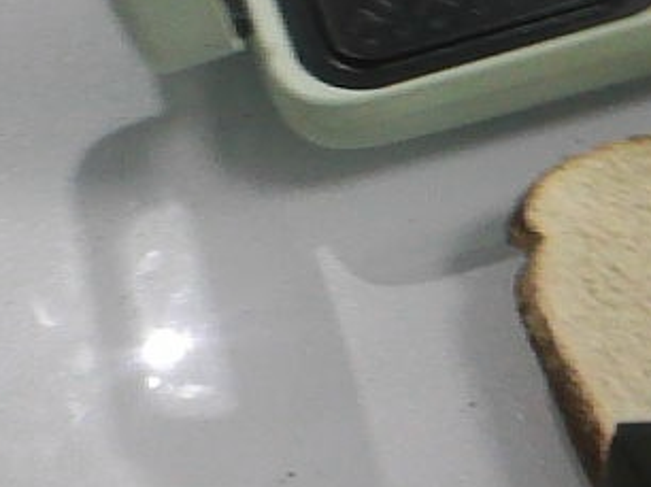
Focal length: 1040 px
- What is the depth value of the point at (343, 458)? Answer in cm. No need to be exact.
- The depth is 33 centimeters.
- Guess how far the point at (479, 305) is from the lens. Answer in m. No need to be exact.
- It's 0.36 meters away.
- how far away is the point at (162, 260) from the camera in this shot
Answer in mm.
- Looks like 386 millimeters.
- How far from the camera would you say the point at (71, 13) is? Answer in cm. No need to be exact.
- About 47 centimeters.
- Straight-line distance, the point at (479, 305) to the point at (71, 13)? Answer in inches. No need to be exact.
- They're about 9 inches apart.
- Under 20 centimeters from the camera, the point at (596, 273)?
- no
